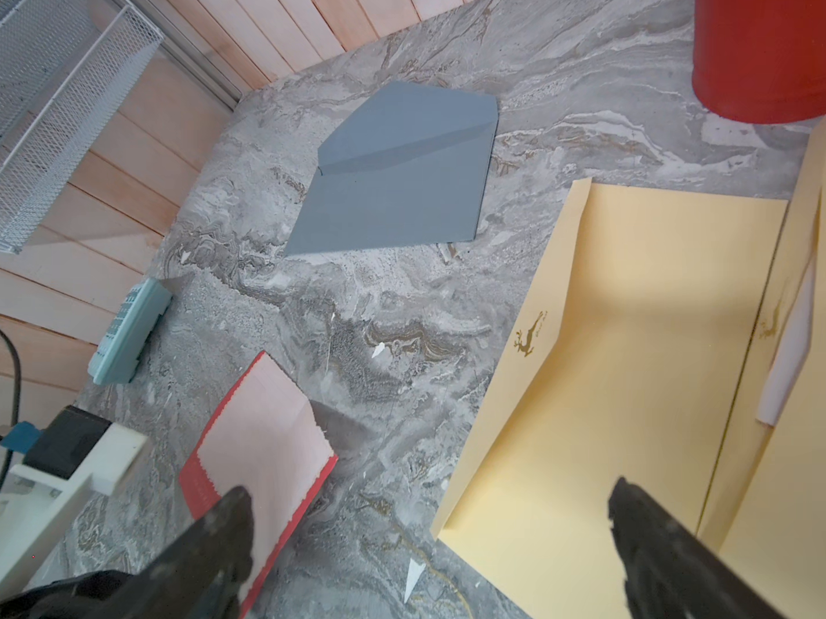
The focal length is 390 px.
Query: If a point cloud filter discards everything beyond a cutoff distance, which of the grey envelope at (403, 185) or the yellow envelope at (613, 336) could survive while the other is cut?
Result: the yellow envelope
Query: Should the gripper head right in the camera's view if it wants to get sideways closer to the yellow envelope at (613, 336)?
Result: yes
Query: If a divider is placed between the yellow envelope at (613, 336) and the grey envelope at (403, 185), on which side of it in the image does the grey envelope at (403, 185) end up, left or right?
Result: left
